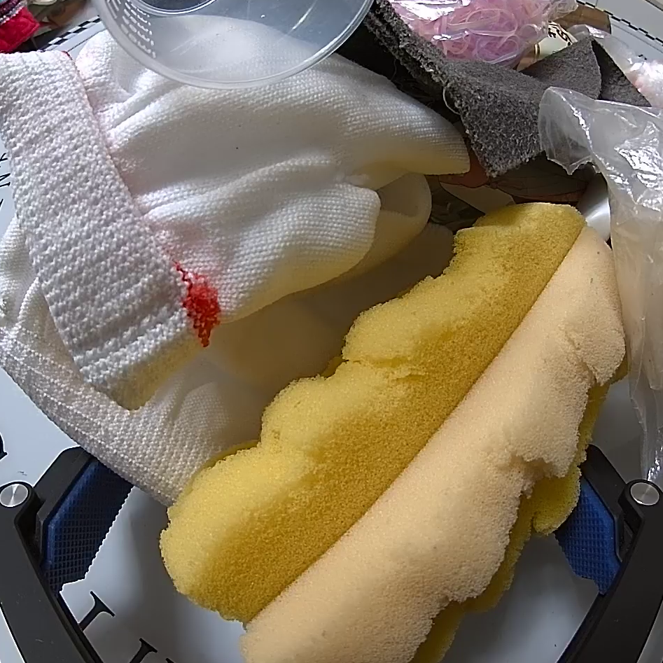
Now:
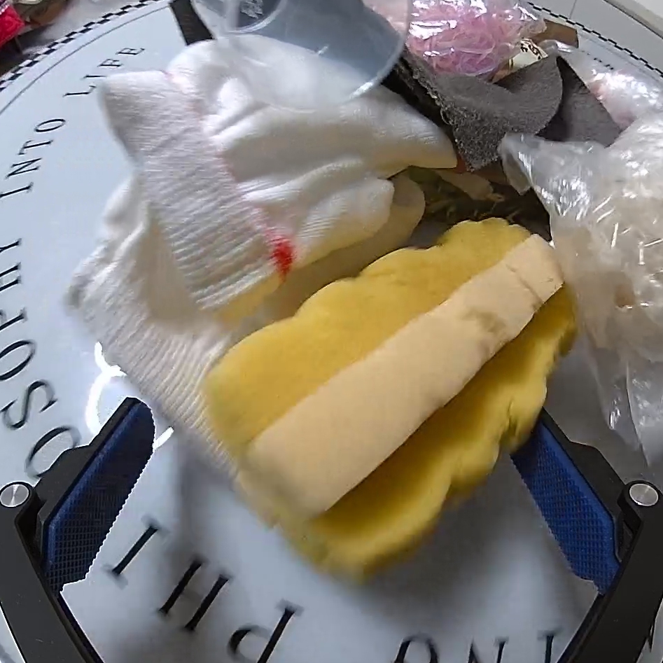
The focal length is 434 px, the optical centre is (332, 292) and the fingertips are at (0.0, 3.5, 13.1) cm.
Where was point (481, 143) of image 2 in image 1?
[504, 136]
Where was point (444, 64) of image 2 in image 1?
[457, 50]
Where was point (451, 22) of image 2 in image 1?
out of view
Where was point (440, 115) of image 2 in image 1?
[443, 98]
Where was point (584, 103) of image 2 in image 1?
[625, 95]
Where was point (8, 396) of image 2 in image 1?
out of view
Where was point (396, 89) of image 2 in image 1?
[381, 69]
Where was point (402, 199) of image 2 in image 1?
[394, 207]
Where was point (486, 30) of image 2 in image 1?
[507, 9]
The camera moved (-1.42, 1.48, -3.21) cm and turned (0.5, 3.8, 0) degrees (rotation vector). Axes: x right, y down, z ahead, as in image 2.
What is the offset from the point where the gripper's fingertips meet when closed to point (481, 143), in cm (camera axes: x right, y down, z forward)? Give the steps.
Same point in image 1: (504, 136)
Lens distortion: too large to triangulate
Depth by eye ≈ 12.1 cm
Right of the camera ≈ 4.5 cm
Down from the camera ≈ -4.5 cm
Offset = (right, down, depth) - fingertips = (4.5, -4.5, 12.1) - (0.0, 3.5, 13.1) = (4.5, -8.0, -1.0) cm
Between the fingers? no
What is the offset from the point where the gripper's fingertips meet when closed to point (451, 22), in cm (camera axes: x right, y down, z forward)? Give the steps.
Same point in image 1: out of view, so can't triangulate
Depth by eye ≈ 18.1 cm
Right of the camera ≈ 5.9 cm
Down from the camera ≈ -13.5 cm
Offset = (right, down, depth) - fingertips = (5.9, -13.5, 18.1) - (0.0, 3.5, 13.1) = (5.9, -17.0, 5.0) cm
Between the fingers? no
